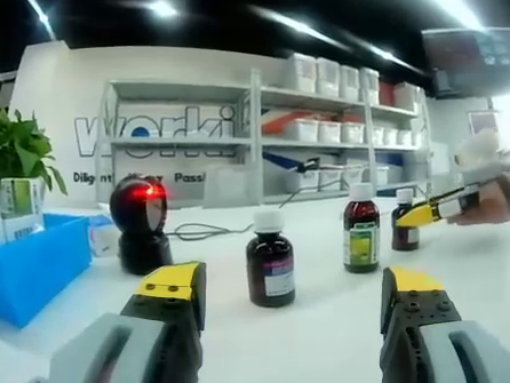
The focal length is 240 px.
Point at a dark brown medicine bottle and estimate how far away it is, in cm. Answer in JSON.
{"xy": [270, 254], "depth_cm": 21.4}
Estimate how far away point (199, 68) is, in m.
1.66
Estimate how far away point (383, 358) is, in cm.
6.1
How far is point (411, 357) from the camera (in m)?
0.04
